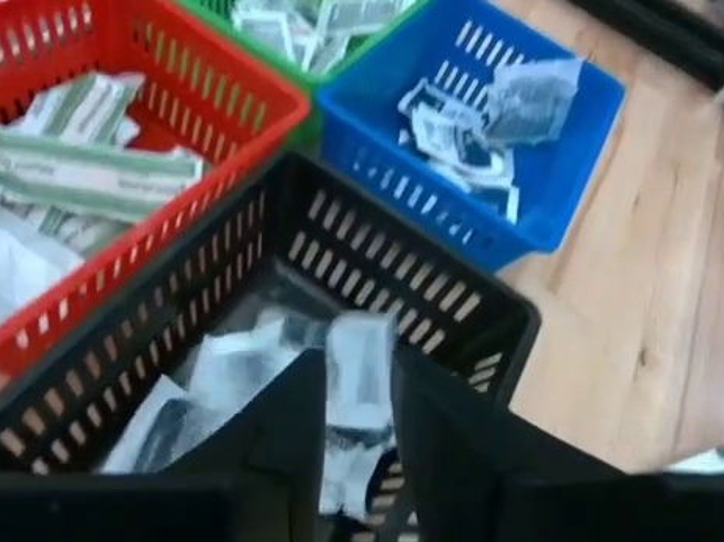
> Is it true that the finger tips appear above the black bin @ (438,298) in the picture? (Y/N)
N
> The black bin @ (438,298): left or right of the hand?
right
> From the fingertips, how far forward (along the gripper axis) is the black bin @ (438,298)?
8.3 cm
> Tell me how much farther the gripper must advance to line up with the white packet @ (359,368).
7.7 cm
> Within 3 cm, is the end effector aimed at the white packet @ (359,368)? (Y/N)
N
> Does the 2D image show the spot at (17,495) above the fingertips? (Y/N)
N
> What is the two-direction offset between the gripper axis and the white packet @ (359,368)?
0.7 cm right; 4.1 cm down
